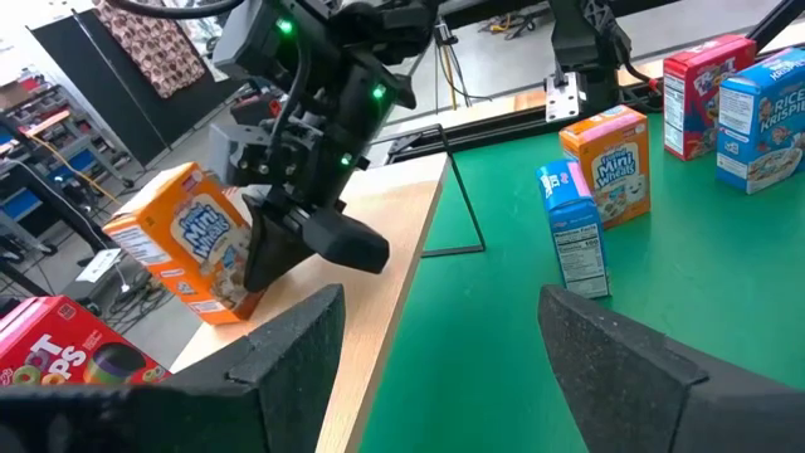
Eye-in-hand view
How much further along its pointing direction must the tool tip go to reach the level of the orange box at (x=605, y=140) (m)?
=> 0.311 m
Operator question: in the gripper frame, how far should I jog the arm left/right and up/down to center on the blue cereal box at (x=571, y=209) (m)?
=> right: 0.126 m / down: 0.043 m
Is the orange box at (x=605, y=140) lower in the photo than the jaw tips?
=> no
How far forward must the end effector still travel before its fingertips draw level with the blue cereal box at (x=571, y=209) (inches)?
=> 8.9 in
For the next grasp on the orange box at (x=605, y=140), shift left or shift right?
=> right
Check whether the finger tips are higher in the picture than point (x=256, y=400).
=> yes
